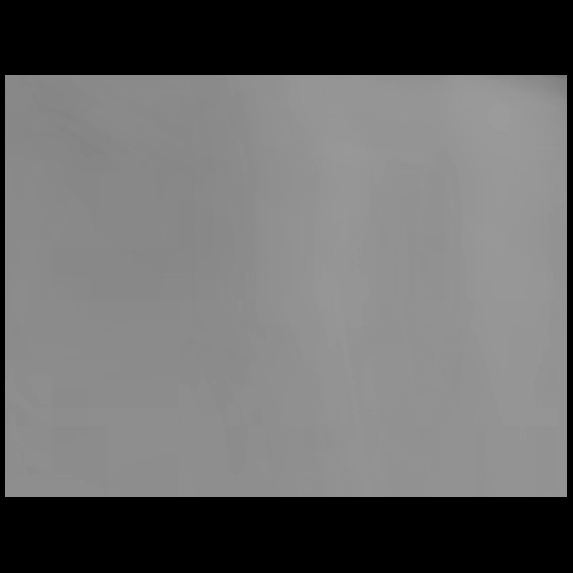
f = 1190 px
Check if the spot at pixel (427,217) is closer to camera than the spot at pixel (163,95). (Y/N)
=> N
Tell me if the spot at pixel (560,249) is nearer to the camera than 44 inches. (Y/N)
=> Y
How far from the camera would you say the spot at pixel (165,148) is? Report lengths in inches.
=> 18.9 inches
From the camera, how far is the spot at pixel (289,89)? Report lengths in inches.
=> 21.4 inches
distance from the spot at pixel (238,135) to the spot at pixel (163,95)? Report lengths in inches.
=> 1.5 inches
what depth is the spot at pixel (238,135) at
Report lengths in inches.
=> 20.1 inches
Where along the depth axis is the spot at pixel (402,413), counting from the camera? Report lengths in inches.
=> 20.6 inches
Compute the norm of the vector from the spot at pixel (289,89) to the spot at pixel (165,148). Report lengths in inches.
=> 3.4 inches
